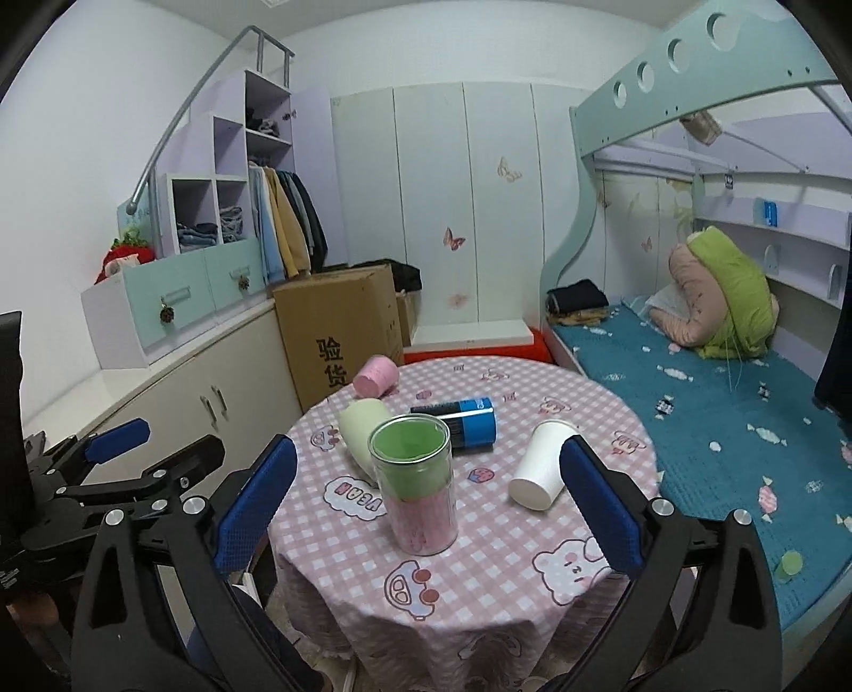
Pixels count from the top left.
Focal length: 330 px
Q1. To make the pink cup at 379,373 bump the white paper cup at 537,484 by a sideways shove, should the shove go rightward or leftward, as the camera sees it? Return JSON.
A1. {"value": "rightward"}

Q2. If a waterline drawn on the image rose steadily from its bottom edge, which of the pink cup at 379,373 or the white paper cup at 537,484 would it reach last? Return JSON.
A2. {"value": "the pink cup"}

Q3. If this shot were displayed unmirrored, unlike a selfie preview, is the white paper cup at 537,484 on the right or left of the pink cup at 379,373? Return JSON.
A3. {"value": "right"}

